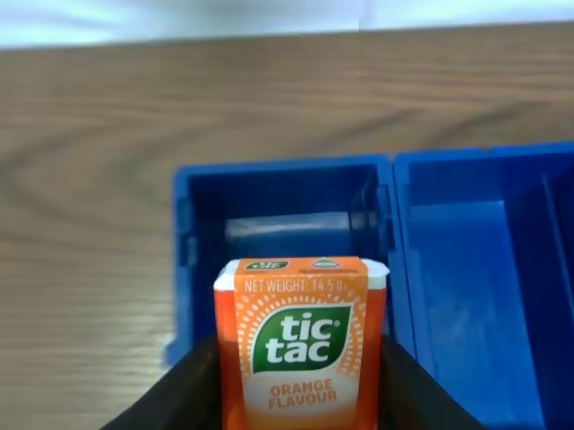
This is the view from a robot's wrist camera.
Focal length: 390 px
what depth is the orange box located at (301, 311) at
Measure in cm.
From the lens, the orange box located at (301, 311) is about 6.9 cm away.
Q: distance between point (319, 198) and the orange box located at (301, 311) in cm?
The 3D distance between point (319, 198) and the orange box located at (301, 311) comes to 15.6 cm.
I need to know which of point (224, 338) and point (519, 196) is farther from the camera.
Comparing point (224, 338) with point (519, 196), the object at greater depth is point (519, 196).
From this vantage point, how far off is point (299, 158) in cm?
Seen from the camera, point (299, 158) lies at a depth of 26.8 cm.
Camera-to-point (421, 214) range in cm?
The photo places point (421, 214) at a depth of 25.3 cm.
